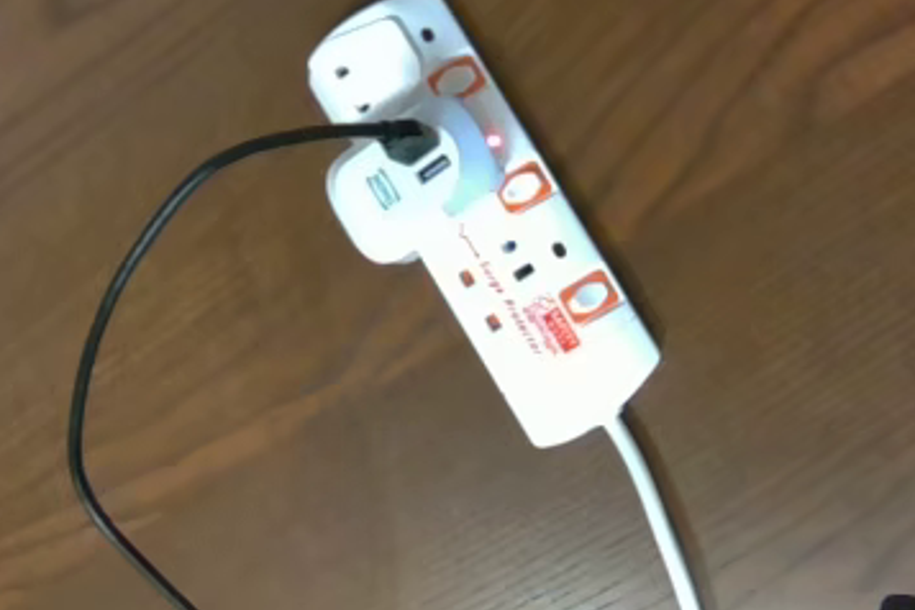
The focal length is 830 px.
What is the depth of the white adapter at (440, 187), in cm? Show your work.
True size ~ 20.6 cm
Edges: (341, 25), (589, 430)
Size in the image = sqrt((589 - 341)**2 + (430 - 25)**2) = 475 px
Depth = focal length * true size / size in the image = 830 * 20.6 / 475 = 36.0 cm
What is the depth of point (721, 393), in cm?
36.0
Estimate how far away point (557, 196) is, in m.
0.354
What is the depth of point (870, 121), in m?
0.332
